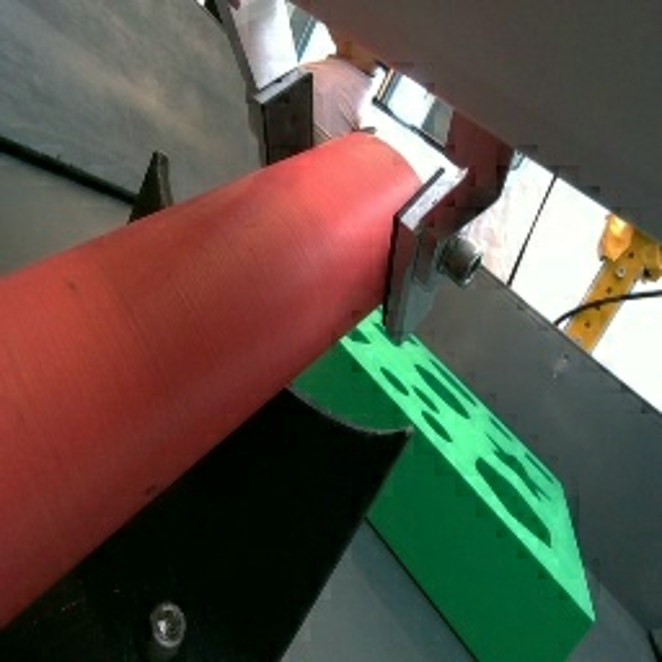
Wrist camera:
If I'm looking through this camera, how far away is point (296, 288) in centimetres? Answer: 9.7
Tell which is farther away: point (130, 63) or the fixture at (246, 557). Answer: point (130, 63)
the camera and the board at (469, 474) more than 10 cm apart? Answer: yes
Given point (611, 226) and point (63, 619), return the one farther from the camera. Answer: point (611, 226)
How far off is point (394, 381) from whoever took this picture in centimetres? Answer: 25.9
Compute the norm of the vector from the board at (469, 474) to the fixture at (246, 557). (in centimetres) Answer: 13.2
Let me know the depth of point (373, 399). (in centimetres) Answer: 22.3
